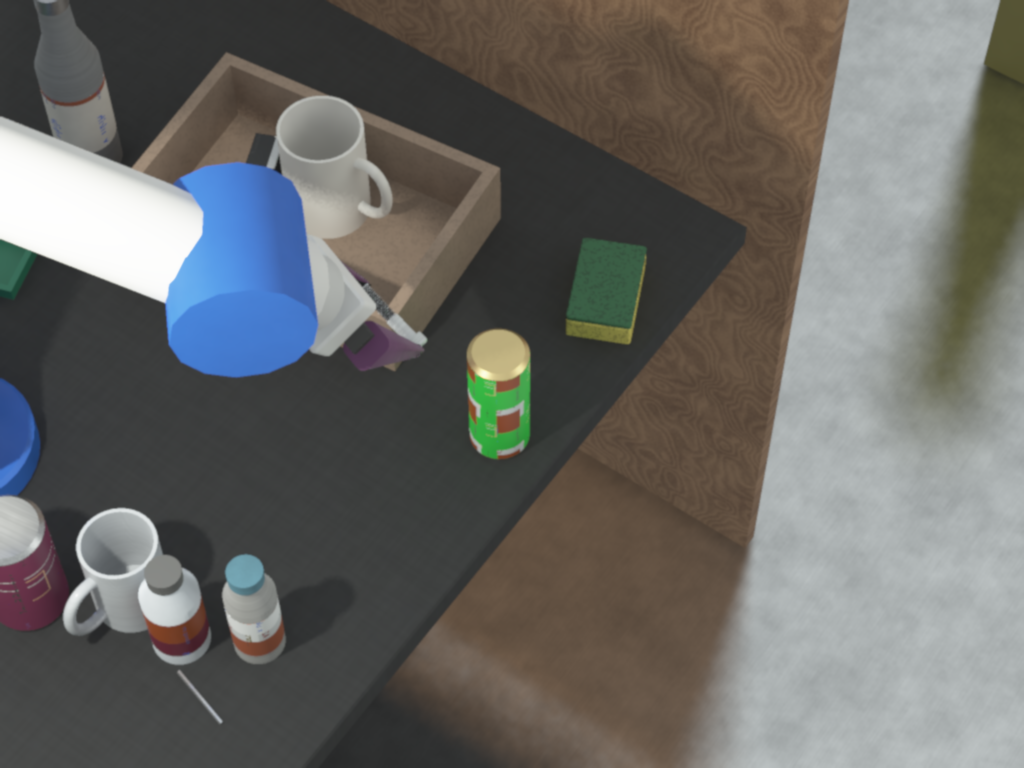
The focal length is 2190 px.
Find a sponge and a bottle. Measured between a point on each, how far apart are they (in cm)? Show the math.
Sponge: at (606, 290), depth ~ 200.5 cm
Bottle: at (174, 611), depth ~ 176.2 cm
Gap across the image ~ 44.7 cm
Depth gap = 200.5 - 176.2 = 24.3 cm
Distance = sqrt(gap across the image**2 + depth gap**2) = sqrt(44.7**2 + 24.3**2) = 50.9 cm
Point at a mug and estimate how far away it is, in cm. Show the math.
Location: (333, 180)
Edge pixels: (302, 99), (355, 228)
Apparent size = sqrt((355 - 302)**2 + (228 - 99)**2) = 139 px
Actual size ~ 13.3 cm
Distance = focal length * actual size / apparent size = 2190 * 13.3 / 139 = 209.5 cm
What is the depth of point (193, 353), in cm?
159.8
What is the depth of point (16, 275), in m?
2.04
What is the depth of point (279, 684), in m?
1.82
